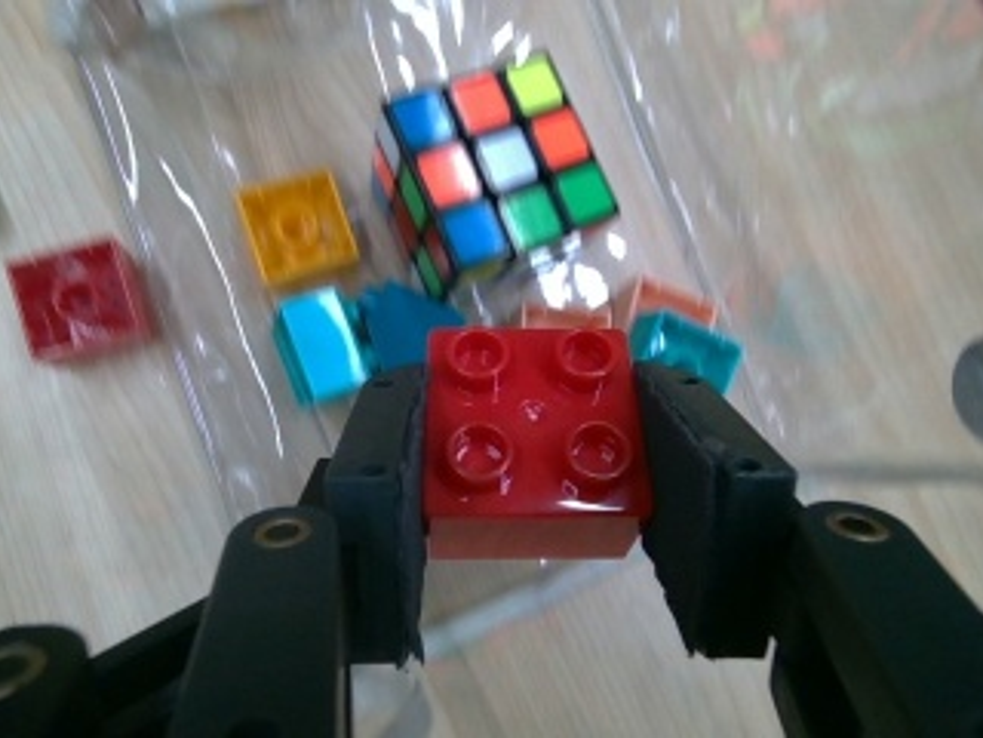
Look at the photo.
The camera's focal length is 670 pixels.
1. With view-space z negative in front of the camera, would the colour cube located at (x=486, y=146) or the red four-stud brick located at (x=529, y=441) have a z of greater magnitude? Answer the colour cube located at (x=486, y=146) or the red four-stud brick located at (x=529, y=441).
The colour cube.
2. If you pan a magnifier downward starting at the photo's top edge, which of the orange brick located at (x=299, y=229) or the red four-stud brick located at (x=529, y=441) does it pass over first?
The orange brick.
3. If you read the image row by row starting at the bottom edge, which of the red four-stud brick located at (x=529, y=441) or the colour cube located at (x=486, y=146) comes up first?
The red four-stud brick.
4. Would a robot that believes the colour cube located at (x=486, y=146) is further left than the orange brick located at (x=299, y=229) in this view be mistaken?
Yes.
5. Does reaching the colour cube located at (x=486, y=146) with the camera take a longer move than reaching the red four-stud brick located at (x=529, y=441)?
Yes.
6. With pixel x growing to the right, is the x of the orange brick located at (x=299, y=229) minus the x of the colour cube located at (x=486, y=146) positive or negative?
Negative.
